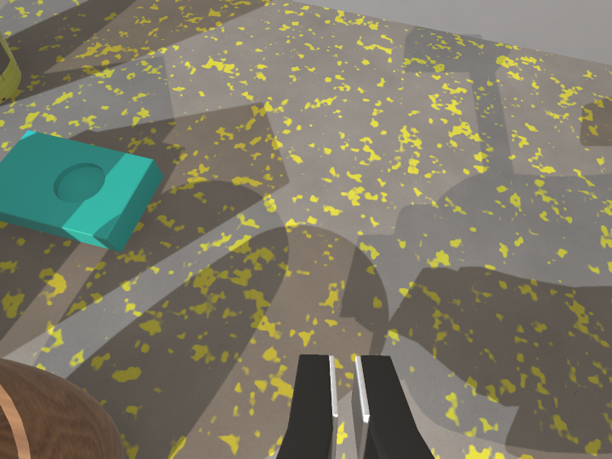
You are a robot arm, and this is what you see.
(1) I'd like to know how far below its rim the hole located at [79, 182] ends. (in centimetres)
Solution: 0.3 cm
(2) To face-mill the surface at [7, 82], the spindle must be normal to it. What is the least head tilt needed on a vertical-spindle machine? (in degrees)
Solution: 76°
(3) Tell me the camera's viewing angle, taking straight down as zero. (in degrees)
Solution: 27°
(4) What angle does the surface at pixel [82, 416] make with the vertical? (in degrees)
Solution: 6°
